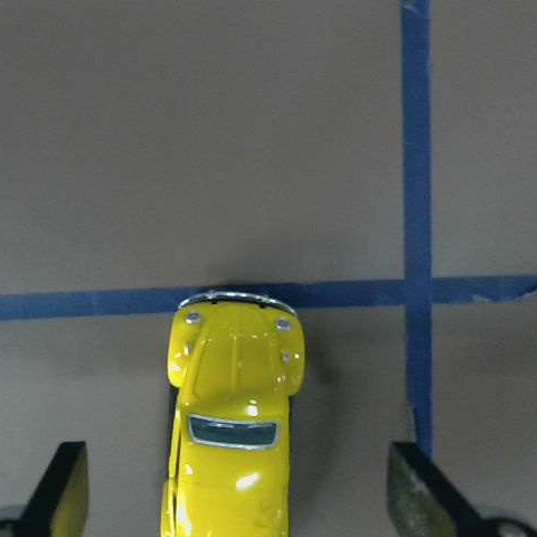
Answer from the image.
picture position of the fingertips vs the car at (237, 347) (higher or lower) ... lower
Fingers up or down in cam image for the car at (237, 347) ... up
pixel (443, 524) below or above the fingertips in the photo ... below
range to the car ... 6 in
